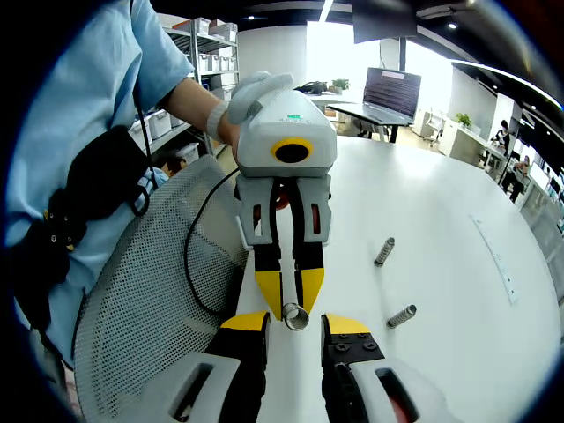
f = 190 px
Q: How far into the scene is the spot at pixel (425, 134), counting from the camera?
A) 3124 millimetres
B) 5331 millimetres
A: A
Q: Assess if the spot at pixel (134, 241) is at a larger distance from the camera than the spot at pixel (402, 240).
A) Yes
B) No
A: B
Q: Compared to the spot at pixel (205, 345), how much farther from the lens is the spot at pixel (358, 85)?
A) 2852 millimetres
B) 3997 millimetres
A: A
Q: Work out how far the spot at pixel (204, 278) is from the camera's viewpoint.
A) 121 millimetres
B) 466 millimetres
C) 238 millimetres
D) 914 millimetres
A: C
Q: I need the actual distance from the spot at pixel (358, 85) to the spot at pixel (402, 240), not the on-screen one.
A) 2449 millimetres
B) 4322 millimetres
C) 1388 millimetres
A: B
